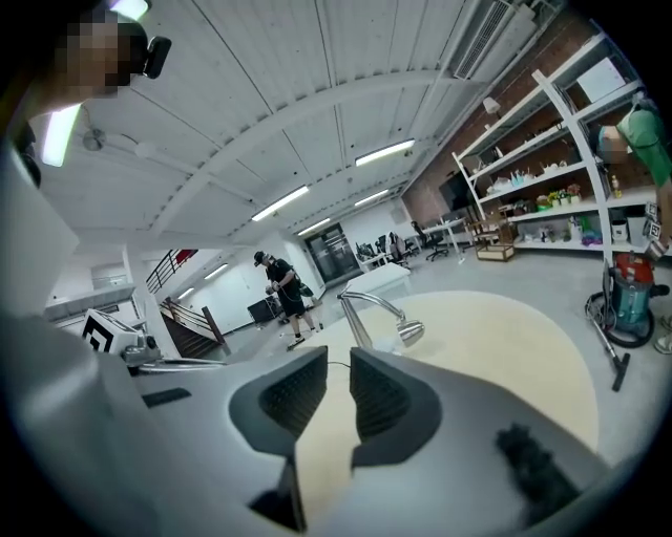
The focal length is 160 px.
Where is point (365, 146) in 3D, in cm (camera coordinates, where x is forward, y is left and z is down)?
(272.1, -54.4, -251.3)

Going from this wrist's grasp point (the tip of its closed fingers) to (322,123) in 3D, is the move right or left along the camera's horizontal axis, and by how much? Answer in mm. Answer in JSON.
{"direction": "left", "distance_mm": 222}

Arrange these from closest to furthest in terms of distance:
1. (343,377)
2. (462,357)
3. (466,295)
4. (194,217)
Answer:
(462,357), (343,377), (466,295), (194,217)

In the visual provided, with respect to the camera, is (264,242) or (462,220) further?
(264,242)

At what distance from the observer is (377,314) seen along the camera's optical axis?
2.609 ft

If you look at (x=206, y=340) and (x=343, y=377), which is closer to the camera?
(x=343, y=377)

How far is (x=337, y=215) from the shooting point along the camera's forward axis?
5014 mm

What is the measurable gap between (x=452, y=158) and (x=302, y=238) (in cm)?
489.7

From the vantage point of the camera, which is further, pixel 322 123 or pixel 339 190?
pixel 339 190

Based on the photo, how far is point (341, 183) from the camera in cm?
395.5

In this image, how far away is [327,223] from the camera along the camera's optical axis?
505.3 centimetres

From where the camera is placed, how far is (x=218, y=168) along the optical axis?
1486mm

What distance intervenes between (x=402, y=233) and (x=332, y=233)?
7.754 feet

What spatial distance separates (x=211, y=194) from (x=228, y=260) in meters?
2.994

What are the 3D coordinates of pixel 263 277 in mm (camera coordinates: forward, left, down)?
(4564, 2319, 230)

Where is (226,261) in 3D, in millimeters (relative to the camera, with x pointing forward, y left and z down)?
(4537, 3675, -269)

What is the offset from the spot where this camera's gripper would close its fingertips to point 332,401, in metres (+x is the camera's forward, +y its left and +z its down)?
(0.248, 0.011, 0.300)

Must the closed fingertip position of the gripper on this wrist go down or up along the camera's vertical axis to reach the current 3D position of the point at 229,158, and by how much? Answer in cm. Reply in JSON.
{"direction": "up", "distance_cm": 140.0}

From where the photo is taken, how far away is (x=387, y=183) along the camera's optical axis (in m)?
4.950

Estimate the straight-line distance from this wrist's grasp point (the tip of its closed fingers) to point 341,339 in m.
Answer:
0.641

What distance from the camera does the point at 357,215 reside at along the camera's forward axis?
5.050m

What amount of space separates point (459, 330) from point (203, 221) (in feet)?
13.096

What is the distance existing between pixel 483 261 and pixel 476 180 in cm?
150.0

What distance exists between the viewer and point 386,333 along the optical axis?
0.585m

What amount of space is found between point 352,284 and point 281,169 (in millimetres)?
2354

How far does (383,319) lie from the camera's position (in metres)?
0.711

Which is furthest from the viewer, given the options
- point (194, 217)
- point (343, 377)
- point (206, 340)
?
point (206, 340)
